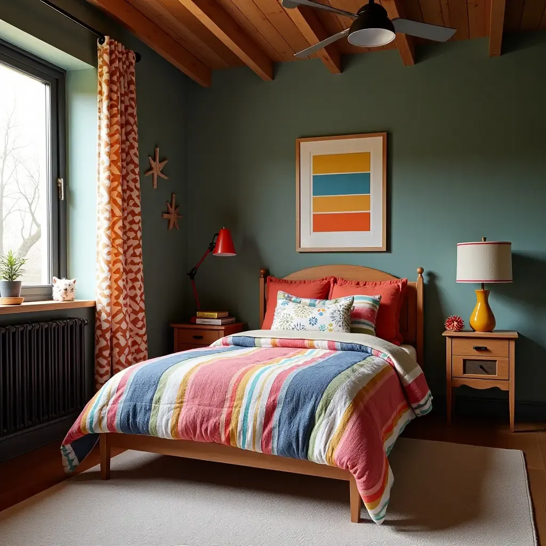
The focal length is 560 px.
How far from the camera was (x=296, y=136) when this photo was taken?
14.6 ft

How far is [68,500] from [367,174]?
2.98 meters

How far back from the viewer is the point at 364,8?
2.58 meters

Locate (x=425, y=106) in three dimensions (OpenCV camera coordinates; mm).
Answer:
(1131, -1238, 4125)

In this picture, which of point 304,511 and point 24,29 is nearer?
point 304,511

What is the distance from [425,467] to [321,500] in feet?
2.26

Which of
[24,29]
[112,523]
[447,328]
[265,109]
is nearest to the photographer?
[112,523]

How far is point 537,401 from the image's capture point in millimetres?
3863

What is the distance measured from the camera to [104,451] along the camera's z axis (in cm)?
266

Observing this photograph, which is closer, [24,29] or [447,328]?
[24,29]

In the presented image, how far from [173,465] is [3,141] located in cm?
212

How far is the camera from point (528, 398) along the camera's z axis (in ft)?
12.8

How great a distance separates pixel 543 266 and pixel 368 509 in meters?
2.47

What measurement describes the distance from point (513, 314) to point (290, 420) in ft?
7.56

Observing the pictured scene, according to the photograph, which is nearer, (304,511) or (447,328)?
(304,511)

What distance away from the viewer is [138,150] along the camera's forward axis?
13.0 ft

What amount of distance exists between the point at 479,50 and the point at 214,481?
3.40m

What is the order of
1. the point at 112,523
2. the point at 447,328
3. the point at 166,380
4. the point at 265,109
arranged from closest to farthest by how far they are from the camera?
the point at 112,523
the point at 166,380
the point at 447,328
the point at 265,109

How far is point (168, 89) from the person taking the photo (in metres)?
4.43

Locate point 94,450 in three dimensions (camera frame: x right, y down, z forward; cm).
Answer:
(-101, 100, 312)

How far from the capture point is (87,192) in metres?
3.64

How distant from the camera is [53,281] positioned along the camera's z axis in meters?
3.55

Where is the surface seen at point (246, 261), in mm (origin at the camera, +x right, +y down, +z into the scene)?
(-218, -99, 4578)
